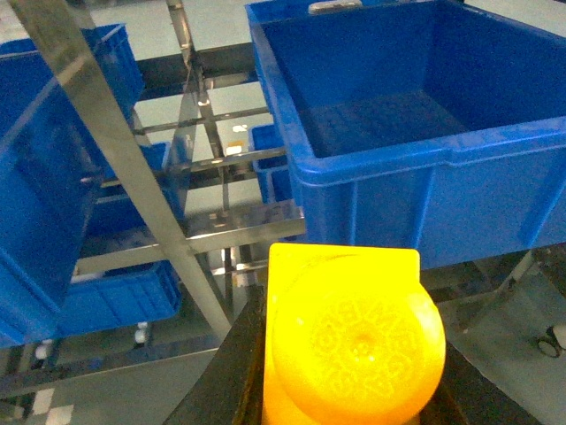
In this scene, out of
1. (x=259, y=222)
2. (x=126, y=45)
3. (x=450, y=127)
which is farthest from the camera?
(x=126, y=45)

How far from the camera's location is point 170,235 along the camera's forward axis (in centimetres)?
43.6

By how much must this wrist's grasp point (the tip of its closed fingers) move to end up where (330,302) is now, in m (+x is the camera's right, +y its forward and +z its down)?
(-0.002, -0.037, -0.008)

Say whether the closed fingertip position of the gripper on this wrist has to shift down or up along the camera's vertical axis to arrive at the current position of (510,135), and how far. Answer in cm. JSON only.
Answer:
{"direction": "up", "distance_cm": 8.6}

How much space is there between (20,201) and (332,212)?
0.31 m

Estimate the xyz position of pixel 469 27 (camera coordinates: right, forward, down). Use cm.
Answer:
(29.2, 57.8, -31.4)

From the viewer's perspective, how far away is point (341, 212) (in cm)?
29.5

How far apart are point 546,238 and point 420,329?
0.41 m

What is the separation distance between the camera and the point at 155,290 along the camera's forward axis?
77.8 cm

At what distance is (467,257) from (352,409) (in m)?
0.37

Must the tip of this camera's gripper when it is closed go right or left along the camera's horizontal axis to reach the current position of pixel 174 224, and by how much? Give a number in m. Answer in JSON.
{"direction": "left", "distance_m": 0.145}

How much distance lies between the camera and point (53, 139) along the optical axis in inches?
16.87

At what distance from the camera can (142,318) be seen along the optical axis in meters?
0.83

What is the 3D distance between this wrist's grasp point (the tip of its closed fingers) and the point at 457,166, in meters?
0.21

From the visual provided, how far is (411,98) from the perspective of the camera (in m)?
0.70

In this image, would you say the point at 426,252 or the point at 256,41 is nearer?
the point at 426,252

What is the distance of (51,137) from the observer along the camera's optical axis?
424 mm

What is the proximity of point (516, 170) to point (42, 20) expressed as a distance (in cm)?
37.9

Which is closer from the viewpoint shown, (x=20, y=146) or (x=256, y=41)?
(x=20, y=146)

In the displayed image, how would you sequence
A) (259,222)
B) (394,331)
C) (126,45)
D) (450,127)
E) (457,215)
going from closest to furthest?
(394,331), (457,215), (259,222), (450,127), (126,45)

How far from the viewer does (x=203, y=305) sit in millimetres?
596

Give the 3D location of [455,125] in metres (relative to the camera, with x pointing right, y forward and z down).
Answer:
(0.290, 0.625, -0.167)

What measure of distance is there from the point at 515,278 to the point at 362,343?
3.338 ft

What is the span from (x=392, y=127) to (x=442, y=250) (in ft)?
1.11

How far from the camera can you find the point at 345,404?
60 mm

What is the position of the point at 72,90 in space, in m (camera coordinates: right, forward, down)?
(-0.177, 0.292, -0.106)

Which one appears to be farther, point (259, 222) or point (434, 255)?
point (259, 222)
